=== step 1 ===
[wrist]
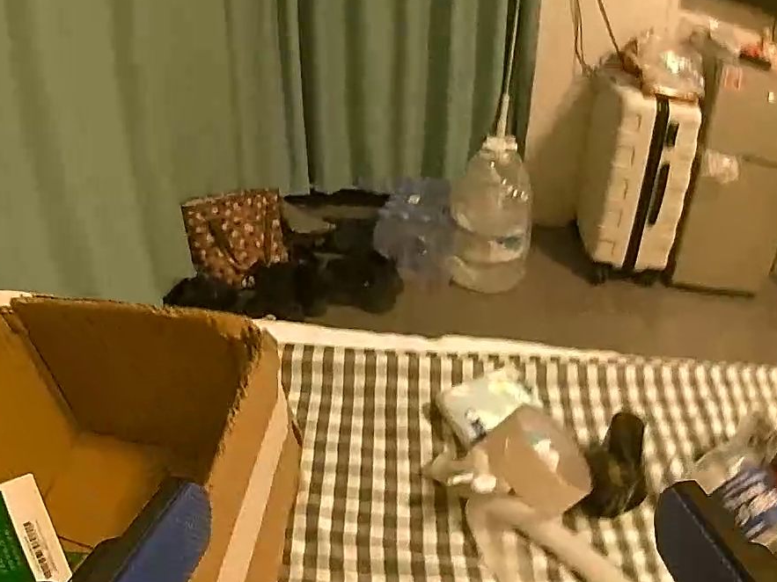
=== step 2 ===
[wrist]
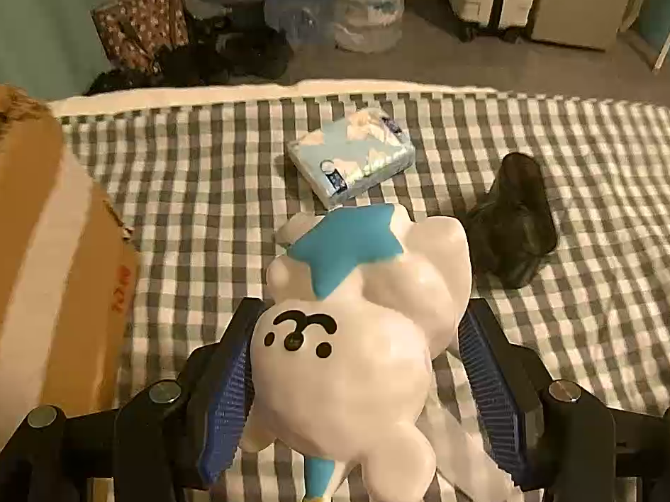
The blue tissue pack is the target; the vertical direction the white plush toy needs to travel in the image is up.
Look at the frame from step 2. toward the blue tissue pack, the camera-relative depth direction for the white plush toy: farther
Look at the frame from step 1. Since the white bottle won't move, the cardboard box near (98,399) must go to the right in the image to meet it.
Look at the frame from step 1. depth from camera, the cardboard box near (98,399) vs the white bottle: closer
